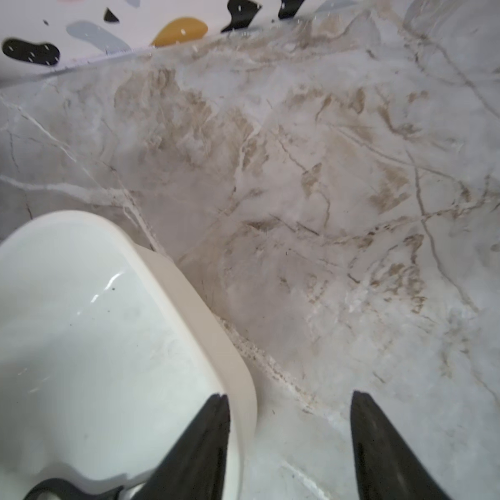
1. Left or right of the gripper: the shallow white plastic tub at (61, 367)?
left
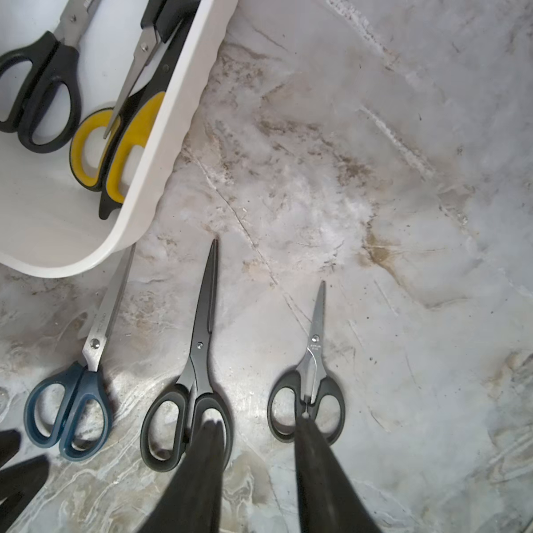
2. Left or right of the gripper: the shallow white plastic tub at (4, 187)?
left
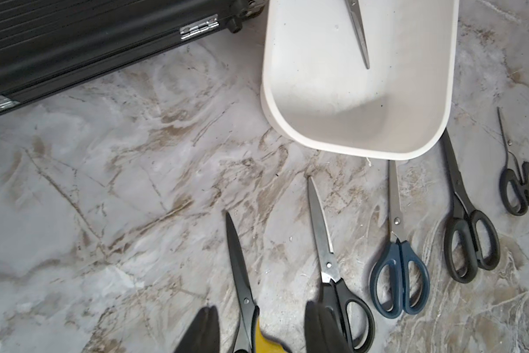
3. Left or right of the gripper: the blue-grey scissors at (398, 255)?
right
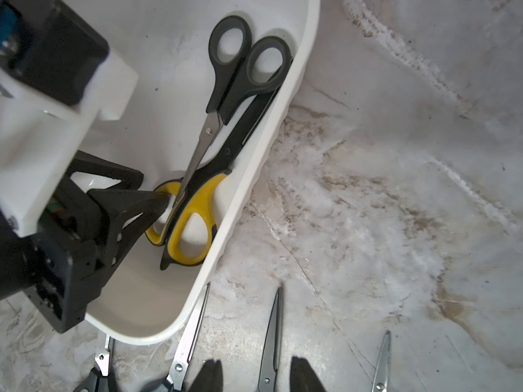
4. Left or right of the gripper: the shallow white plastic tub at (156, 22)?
left
